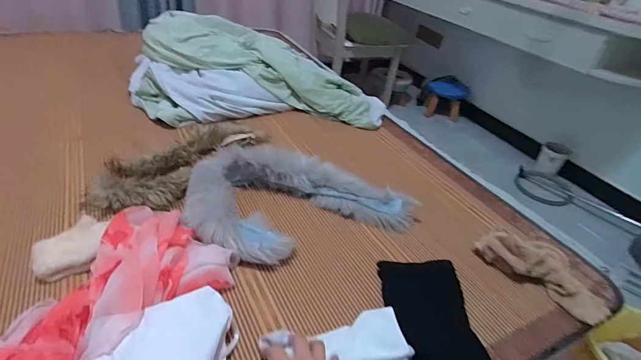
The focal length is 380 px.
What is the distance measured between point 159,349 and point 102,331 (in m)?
0.095

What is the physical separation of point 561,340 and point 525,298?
0.265 feet

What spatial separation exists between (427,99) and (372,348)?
225.4 centimetres

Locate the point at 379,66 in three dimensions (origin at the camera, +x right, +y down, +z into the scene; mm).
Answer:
(423, -813, 2699)

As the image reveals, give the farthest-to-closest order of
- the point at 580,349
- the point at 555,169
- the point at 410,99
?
the point at 410,99
the point at 555,169
the point at 580,349

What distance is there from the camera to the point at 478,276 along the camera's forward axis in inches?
27.03

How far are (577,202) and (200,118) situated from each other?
1778 millimetres

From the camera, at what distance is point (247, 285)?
0.628m

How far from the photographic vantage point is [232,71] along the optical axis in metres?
1.163

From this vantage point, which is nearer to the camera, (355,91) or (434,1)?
(355,91)

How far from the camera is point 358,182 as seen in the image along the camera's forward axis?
83.8 centimetres

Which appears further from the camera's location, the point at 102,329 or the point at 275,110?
the point at 275,110

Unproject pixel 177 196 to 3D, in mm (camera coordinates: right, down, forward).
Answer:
(-295, 35, 777)

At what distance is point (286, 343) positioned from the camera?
1.748 ft

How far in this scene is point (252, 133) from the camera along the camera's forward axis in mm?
977

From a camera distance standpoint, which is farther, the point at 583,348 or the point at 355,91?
the point at 355,91

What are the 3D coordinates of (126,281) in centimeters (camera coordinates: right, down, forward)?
(-28.4, 14.9, 54.9)

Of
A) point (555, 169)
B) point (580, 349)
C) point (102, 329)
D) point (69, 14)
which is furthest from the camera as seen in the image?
point (555, 169)

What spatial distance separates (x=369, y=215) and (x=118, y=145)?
64.3 cm

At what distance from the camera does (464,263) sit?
70.6 cm

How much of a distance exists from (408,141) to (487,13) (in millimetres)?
1233

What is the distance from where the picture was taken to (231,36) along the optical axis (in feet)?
4.186

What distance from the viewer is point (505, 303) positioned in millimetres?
651
